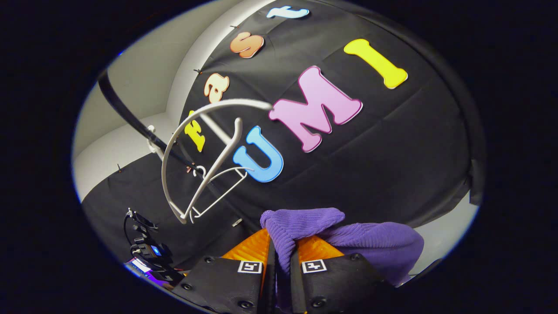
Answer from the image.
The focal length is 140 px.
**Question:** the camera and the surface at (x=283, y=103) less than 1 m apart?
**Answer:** Yep.

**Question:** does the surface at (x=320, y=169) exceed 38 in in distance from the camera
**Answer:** Nope.

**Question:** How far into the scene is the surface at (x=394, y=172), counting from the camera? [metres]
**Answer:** 0.427 m.

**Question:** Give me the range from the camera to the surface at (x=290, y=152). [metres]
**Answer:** 0.627 m.

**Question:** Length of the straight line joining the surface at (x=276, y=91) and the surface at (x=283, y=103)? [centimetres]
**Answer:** 7.3 cm.

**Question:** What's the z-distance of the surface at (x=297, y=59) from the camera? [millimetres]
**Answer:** 453 mm.

